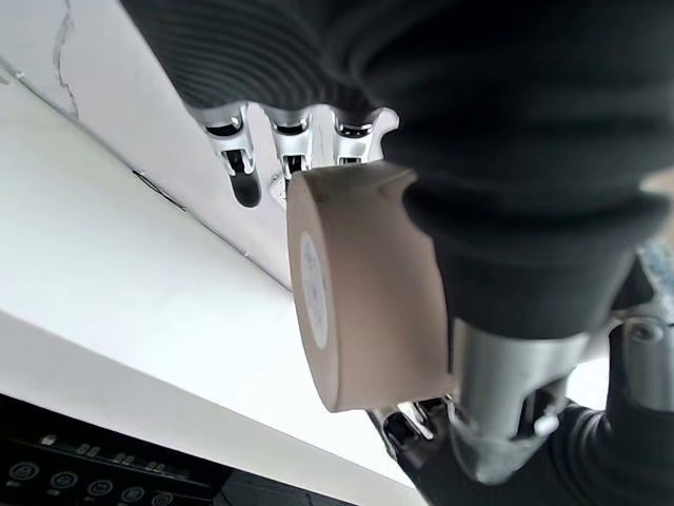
Pixel 399,345 has a depth from the camera of 9.1 cm.
Along the camera's viewing axis, pixel 496,428 is 8.7 cm out.
From the viewpoint of this photo, pixel 415,383 is 9.6 cm away.
